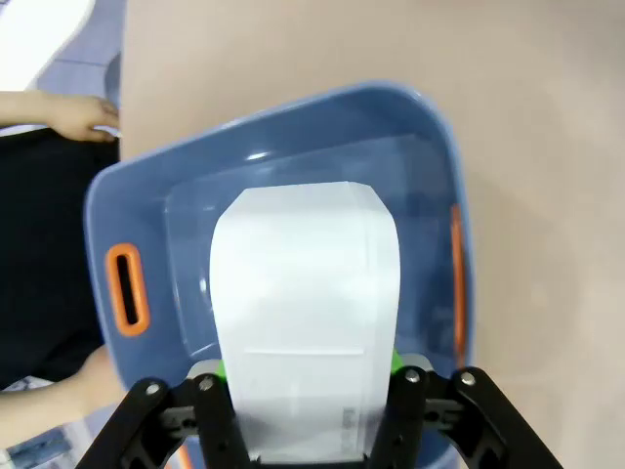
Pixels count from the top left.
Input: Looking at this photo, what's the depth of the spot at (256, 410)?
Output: 3.8 in
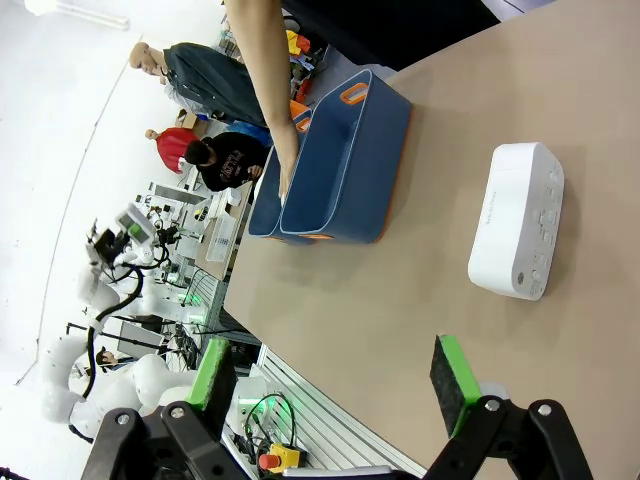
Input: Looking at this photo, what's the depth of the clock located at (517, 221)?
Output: 10.5 in
